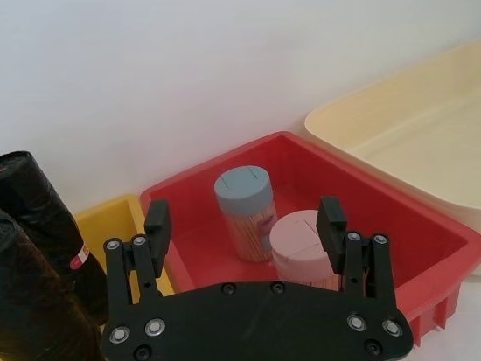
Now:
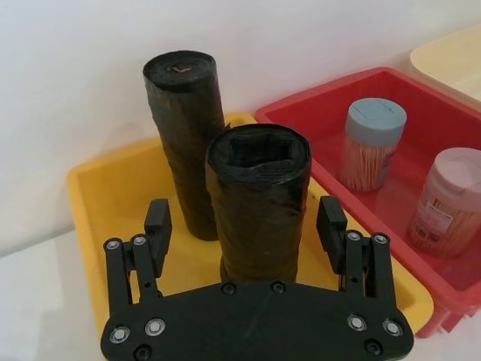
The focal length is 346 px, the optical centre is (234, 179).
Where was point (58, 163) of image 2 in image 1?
out of view
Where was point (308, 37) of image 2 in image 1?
[181, 117]
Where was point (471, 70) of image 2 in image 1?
[396, 119]
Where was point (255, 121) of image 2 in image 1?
[141, 201]
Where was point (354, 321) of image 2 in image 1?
on the gripper
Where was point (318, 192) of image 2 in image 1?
hidden
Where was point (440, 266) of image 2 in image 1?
hidden
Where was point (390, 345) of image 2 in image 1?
on the gripper
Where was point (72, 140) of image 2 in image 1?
out of view
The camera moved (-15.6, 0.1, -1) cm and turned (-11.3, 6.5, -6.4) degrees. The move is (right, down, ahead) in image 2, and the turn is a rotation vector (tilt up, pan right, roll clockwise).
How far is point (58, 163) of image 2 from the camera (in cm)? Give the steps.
In image 1: out of view, so can't triangulate
Depth by eye ≈ 29.5 cm
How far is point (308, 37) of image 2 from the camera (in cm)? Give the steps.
In image 1: (181, 117)
Lens distortion: small
Corrected for the turn = (181, 117) rotated by (11.3, -6.5, 6.4) degrees = (147, 32)
Shift in x = 147 − 308 = -161 px
Pixels from centre = 147 − 234 = -87 px
Depth = (focal length × move right − pixels from centre × move ahead) / shift = (346 × (-15.6) − (-87) × (-1)) / (-161) = (-5397.6 − 87) / (-161) = -5484.6 / (-161) = 34.1 cm
